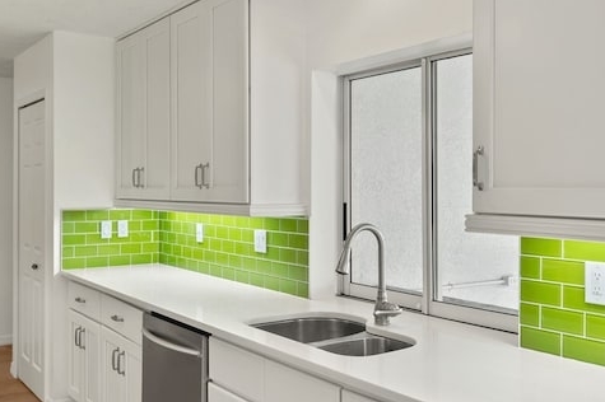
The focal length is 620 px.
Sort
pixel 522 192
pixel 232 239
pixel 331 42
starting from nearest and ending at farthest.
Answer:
pixel 522 192 < pixel 331 42 < pixel 232 239

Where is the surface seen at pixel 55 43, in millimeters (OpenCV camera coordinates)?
(-1545, -984, 3859)

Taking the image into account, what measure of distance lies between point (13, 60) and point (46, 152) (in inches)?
47.6

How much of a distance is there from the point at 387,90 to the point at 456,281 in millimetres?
913

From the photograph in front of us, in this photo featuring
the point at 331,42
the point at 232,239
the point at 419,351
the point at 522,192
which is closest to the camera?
the point at 522,192

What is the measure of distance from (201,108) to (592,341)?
209cm

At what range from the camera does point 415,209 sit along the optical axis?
2.70 meters

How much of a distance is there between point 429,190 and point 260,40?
1034 millimetres

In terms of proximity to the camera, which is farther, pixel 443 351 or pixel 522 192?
pixel 443 351

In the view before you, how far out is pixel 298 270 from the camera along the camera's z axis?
3095 mm

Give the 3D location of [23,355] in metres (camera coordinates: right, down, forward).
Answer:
(-2.01, 1.11, 4.51)

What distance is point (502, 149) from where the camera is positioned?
1709mm

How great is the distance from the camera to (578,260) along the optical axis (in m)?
1.94

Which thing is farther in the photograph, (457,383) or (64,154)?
(64,154)

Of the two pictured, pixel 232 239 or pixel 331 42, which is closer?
pixel 331 42

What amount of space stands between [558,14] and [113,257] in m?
3.37

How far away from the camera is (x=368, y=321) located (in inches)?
97.7

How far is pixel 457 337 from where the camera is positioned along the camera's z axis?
220 cm

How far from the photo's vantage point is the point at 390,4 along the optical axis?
8.17 feet

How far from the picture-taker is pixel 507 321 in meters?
2.28

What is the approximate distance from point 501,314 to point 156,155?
216 centimetres

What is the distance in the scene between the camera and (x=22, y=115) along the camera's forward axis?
4518 mm

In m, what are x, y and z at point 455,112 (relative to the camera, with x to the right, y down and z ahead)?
(0.62, -0.36, 2.50)
